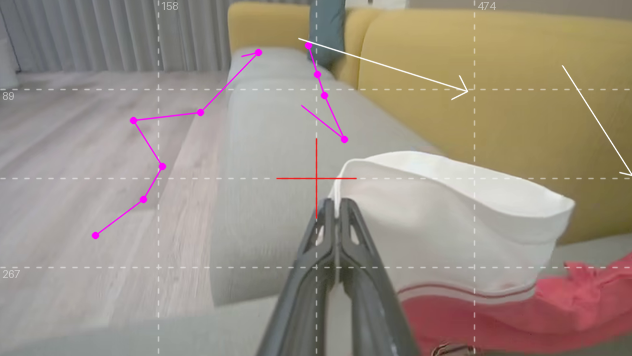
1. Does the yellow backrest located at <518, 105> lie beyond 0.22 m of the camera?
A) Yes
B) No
A) Yes
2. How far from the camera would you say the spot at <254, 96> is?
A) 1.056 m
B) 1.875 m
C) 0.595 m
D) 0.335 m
A) 1.056 m
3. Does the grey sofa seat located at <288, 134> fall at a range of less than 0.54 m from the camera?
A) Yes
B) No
B) No
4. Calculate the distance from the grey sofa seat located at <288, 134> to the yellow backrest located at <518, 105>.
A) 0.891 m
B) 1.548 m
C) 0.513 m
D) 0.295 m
C) 0.513 m
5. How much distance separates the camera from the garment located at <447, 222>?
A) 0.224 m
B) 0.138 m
B) 0.138 m
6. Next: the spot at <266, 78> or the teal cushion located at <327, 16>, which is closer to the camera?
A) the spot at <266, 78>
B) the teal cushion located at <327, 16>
A) the spot at <266, 78>
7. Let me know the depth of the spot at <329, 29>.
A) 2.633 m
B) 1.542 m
B) 1.542 m
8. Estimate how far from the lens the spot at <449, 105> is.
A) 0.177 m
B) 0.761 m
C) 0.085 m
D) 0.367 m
B) 0.761 m
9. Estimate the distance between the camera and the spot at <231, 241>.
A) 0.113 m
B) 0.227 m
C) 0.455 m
C) 0.455 m
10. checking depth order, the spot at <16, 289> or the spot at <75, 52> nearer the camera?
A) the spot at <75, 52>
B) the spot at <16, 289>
B) the spot at <16, 289>
